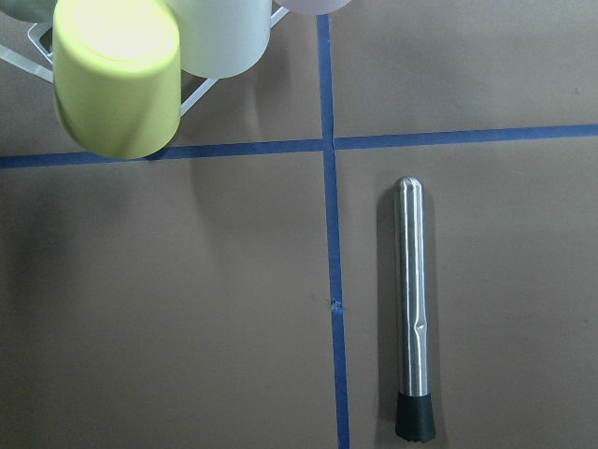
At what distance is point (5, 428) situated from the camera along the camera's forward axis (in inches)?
14.38

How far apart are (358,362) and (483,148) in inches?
8.02

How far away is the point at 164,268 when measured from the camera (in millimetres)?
360

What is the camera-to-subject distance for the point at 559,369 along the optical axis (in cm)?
36.0

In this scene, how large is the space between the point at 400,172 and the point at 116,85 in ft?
0.743

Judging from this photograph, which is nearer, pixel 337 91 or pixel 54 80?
pixel 54 80

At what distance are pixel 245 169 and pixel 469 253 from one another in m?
0.197

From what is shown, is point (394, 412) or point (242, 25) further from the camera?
point (394, 412)

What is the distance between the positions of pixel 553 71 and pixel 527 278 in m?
0.170

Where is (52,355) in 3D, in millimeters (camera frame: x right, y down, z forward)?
(-206, 108, 363)

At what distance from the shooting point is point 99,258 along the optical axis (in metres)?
0.360

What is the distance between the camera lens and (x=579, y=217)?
35.6cm

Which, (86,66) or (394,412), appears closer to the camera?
(86,66)

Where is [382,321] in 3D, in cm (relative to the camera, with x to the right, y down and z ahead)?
(6.9, 7.8, 36.0)

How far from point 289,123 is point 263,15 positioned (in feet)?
0.375

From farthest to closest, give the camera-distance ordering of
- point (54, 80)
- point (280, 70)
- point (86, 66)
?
point (280, 70) > point (54, 80) > point (86, 66)

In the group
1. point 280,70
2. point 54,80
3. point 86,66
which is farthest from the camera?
point 280,70

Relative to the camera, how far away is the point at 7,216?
0.359 metres

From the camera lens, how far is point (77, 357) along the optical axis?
363mm

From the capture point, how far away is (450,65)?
35.2 centimetres

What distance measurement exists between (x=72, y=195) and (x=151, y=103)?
17.2cm

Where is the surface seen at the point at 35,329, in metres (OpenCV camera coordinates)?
(-0.221, 0.086, 0.362)

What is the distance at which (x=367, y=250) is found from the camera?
0.358 metres
